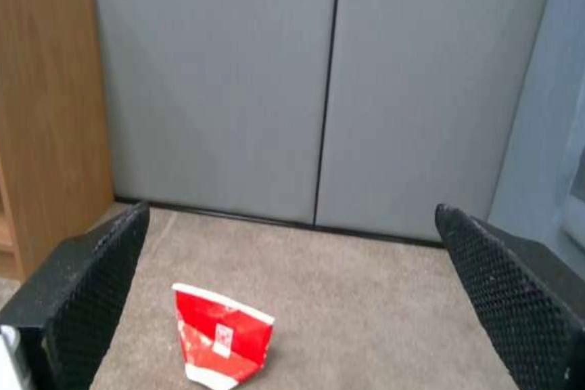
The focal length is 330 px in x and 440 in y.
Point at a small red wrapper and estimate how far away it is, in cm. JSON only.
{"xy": [225, 334], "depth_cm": 51.4}
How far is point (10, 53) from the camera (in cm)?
55.0
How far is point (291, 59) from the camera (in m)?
0.749
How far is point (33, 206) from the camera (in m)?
0.635
